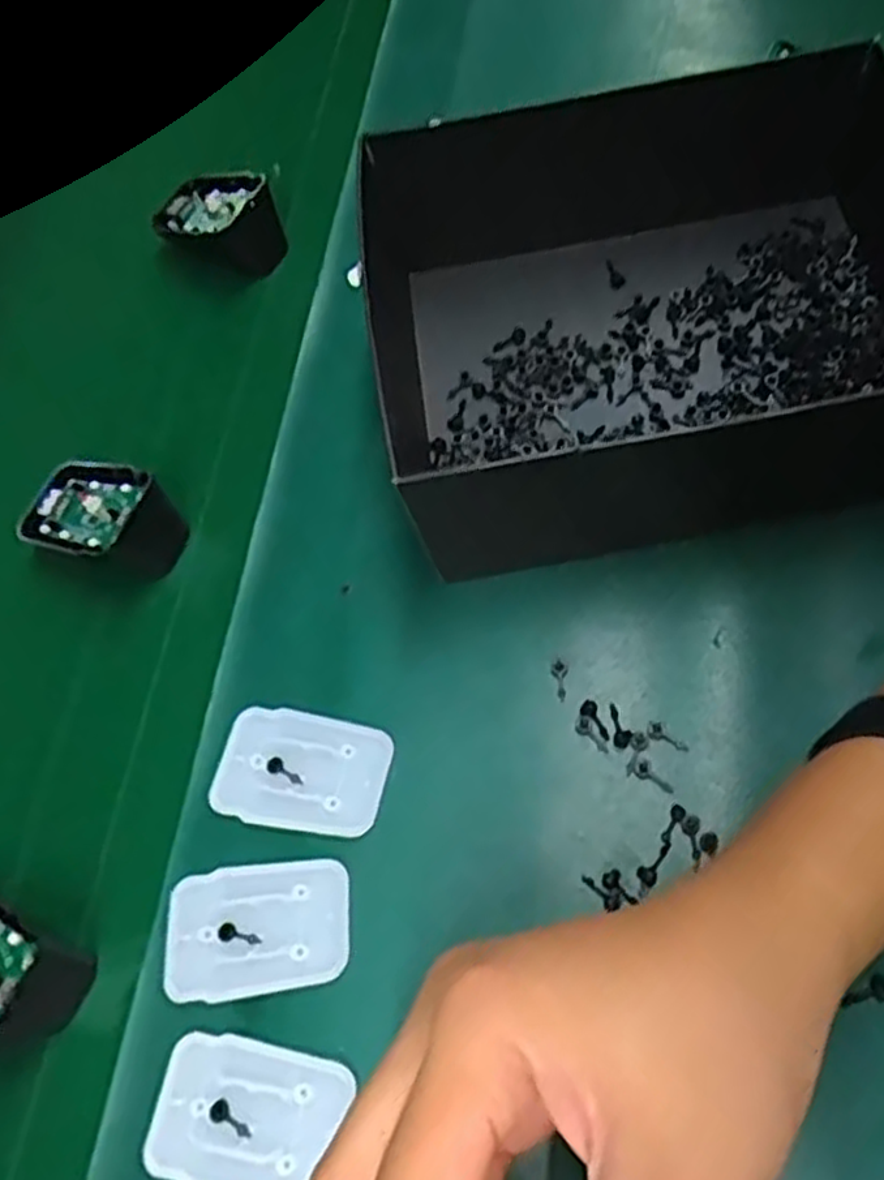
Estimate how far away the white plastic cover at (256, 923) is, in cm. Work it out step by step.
Opposite edges: (165, 932), (350, 931)
True span: about 6.9 cm
Span in pixels = sqrt((350 - 165)^2 + (932 - 931)^2) = 185 px
Focal length: about 870 px
Distance from the camera = focal length * true span / span in pixels = 870 * 6.9 / 185 = 32.4 cm
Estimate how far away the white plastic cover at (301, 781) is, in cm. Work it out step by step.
Opposite edges: (220, 756), (383, 791)
True span: about 6.6 cm
Span in pixels = sqrt((383 - 220)^2 + (791 - 756)^2) = 167 px
Distance from the camera = focal length * true span / span in pixels = 870 * 6.6 / 167 = 34.4 cm
